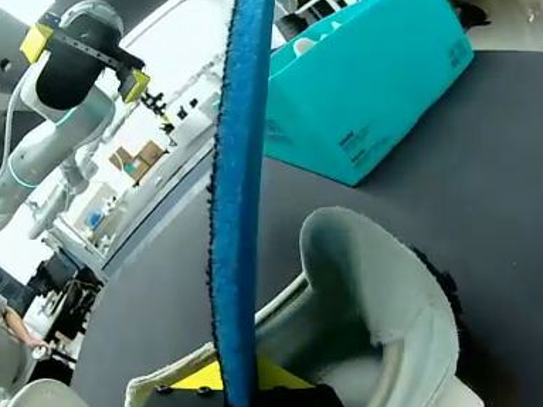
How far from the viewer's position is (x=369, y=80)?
27.5 centimetres

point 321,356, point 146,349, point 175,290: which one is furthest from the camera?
point 175,290

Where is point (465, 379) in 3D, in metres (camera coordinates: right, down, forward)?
(0.105, 0.085, 0.111)

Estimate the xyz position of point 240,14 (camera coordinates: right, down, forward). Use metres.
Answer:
(-0.007, -0.048, 0.064)

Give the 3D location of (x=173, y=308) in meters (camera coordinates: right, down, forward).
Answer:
(-0.138, 0.146, 0.385)

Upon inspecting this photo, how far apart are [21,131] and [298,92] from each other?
535.3 centimetres

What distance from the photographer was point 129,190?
13.616ft

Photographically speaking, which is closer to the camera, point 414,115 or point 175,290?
point 414,115

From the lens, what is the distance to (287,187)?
41.2cm

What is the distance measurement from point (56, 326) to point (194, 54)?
160.72 inches

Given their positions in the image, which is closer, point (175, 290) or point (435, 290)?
point (435, 290)

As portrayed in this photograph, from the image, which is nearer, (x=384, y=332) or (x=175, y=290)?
(x=384, y=332)

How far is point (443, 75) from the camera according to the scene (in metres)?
0.307

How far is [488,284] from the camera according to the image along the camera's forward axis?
5.49 inches

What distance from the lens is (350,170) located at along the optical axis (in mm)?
297

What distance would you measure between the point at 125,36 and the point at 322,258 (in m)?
5.008

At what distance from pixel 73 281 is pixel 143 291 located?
1.874 meters

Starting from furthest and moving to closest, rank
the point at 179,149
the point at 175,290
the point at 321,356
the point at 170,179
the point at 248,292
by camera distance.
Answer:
the point at 179,149
the point at 170,179
the point at 175,290
the point at 321,356
the point at 248,292

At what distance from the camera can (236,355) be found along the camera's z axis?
0.072 metres

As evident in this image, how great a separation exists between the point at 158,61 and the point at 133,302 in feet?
14.502

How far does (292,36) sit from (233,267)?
4.663 metres

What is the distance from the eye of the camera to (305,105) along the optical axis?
10.31 inches

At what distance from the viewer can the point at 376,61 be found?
10.73 inches
